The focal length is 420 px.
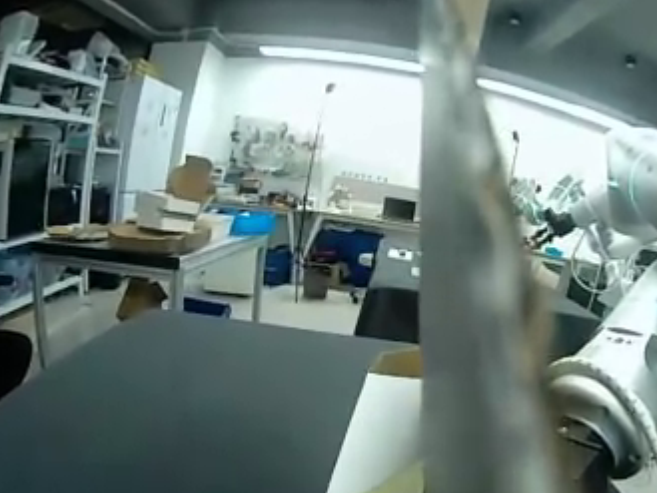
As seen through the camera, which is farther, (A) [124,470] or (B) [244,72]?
(B) [244,72]

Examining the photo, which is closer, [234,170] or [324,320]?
[324,320]

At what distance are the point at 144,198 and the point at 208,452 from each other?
1310 millimetres

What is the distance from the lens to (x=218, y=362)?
559mm

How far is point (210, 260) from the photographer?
5.120 ft

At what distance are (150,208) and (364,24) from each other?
3.67m

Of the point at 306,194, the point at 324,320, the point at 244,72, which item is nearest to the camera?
the point at 324,320

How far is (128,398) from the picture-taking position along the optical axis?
1.415ft

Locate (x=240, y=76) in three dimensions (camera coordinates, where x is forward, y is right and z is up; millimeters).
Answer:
(4866, -1178, 2103)

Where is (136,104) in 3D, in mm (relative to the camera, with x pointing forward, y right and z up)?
(3415, -1804, 1323)

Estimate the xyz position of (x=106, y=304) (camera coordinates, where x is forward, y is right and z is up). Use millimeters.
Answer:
(3001, -1795, -365)

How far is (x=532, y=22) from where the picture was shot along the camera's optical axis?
3.61 metres

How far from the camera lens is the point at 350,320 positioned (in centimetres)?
334.5

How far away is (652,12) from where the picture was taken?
2.51 metres

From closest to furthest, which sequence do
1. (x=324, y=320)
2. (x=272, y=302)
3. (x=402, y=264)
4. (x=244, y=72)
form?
(x=402, y=264) < (x=324, y=320) < (x=272, y=302) < (x=244, y=72)

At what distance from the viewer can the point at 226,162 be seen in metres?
4.92

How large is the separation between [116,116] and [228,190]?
166.2cm

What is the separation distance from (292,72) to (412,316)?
444.5 centimetres

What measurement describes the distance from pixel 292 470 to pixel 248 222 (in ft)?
5.60

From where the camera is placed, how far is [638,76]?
3.77m

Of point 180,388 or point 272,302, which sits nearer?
point 180,388

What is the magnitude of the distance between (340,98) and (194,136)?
5.652 ft

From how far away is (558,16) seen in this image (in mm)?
2999
